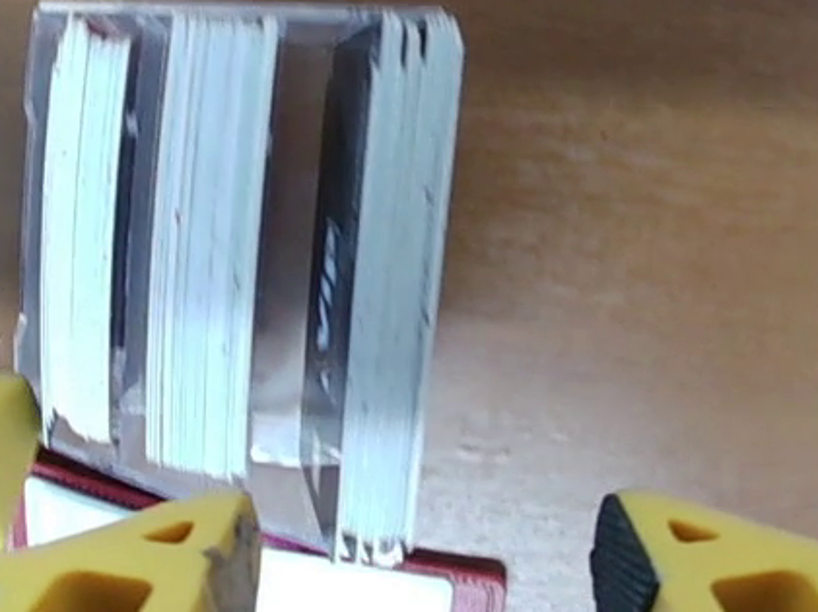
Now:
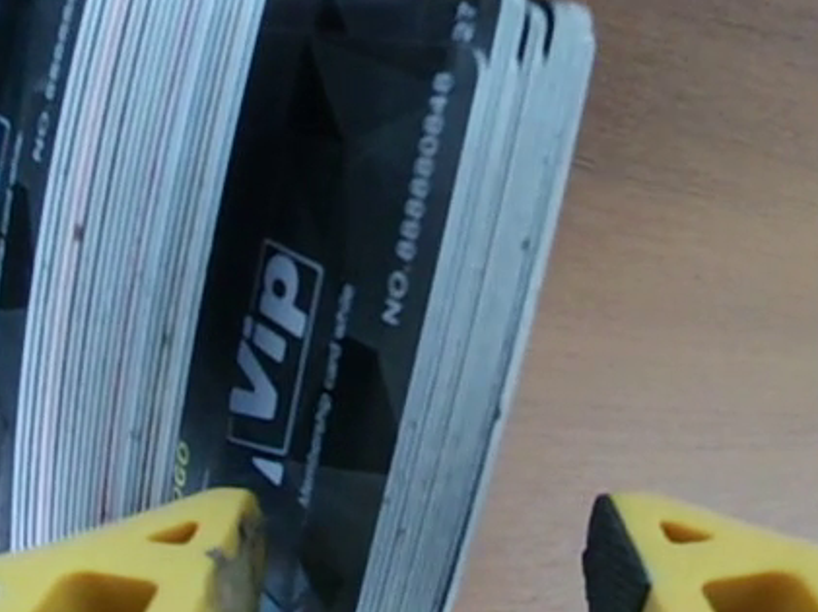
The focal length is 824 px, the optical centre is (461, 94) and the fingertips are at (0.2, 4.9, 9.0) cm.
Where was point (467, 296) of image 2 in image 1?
[387, 234]
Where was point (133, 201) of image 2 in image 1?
[208, 194]
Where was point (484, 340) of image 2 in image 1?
[405, 265]
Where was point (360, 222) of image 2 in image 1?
[346, 194]
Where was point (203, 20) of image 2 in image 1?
[238, 76]
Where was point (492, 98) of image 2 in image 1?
[390, 92]
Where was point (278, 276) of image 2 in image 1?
[328, 242]
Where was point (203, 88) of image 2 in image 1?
[244, 119]
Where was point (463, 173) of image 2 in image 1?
[371, 150]
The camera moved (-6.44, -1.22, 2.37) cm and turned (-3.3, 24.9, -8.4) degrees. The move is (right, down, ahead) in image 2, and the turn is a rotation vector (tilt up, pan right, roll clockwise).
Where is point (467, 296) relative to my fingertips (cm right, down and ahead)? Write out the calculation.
Match in image 1: (387, 234)
Lens distortion: small
With the camera's turn undone = (387, 234) rotated by (3.3, -24.9, 8.4) degrees = (-32, 160)
Shift in x = -32 - 467 = -499 px
Pixels from centre = -32 - 461 = -493 px
Depth = (focal length * move right - pixels from centre * move ahead) / shift = (824 * (-6.44) - (-493) * 2.37) / (-499) = (-5306.56 - (-1168.41)) / (-499) = -4138.15 / (-499) = 8.3 cm
Right of the camera = (x - centre x) * depth / focal length = (467 - 461) * 8.3 / 824 = 0.1 cm
Down from the camera = (y - centre y) * depth / focal length = (296 - 94) * 8.3 / 824 = 2.0 cm
From the fingertips = (right, down, depth) - fingertips = (0.1, 2.0, 8.3) - (0.2, 4.9, 9.0) = (-0.1, -2.9, -0.7) cm
If I closed now, would that point be between the fingertips? no
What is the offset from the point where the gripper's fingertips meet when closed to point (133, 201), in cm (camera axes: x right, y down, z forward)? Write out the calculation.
Match in image 1: (208, 194)
Lens distortion: small
With the camera's turn undone = (208, 194) rotated by (3.3, -24.9, 8.4) degrees = (-289, 87)
Shift in x = -289 - 133 = -422 px
Pixels from centre = -289 - 461 = -750 px
Depth = (focal length * move right - pixels from centre * move ahead) / shift = (824 * (-6.44) - (-750) * 2.37) / (-422) = (-5306.56 - (-1777.5)) / (-422) = -3529.06 / (-422) = 8.4 cm
Right of the camera: about -3.6 cm
Down from the camera: about 1.2 cm
From the fingertips = (right, down, depth) - fingertips = (-3.6, 1.2, 8.4) - (0.2, 4.9, 9.0) = (-3.8, -3.7, -0.6) cm
If I closed now, would that point be between the fingertips? no
